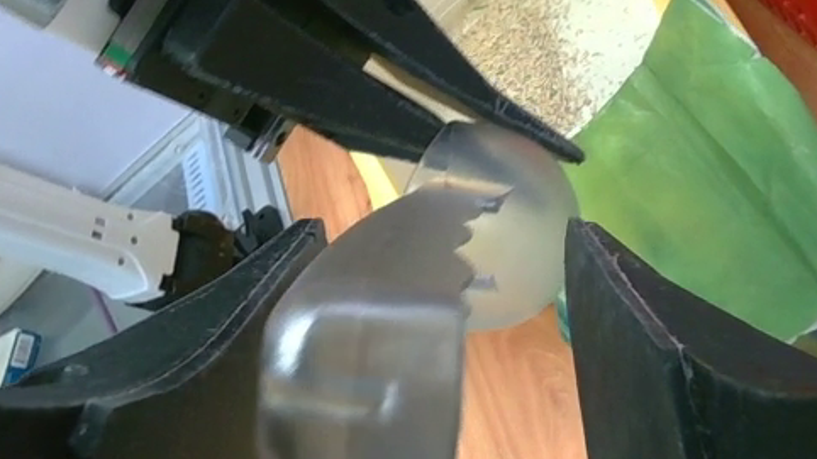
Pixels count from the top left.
Query: What is the distance that the fingertips are from the translucent scoop @ (x=480, y=160), in metres? Tell me briefly.
Result: Roughly 0.049 metres.
